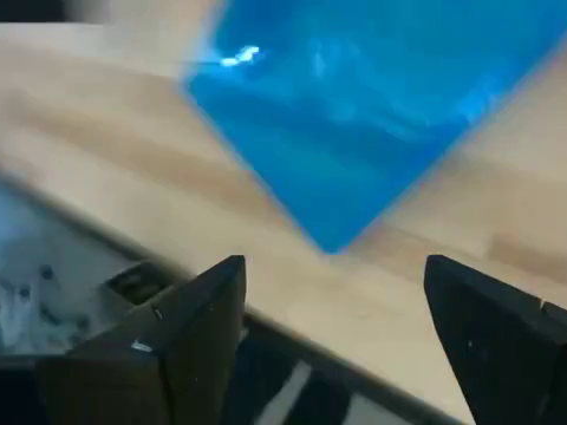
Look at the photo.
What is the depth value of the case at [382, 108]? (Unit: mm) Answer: 181
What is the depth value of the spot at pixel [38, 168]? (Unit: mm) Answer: 358
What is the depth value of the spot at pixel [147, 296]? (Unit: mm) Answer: 282
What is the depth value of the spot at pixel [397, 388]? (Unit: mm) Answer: 223
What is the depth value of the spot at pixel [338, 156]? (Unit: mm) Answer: 198
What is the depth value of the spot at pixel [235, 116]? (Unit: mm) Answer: 225
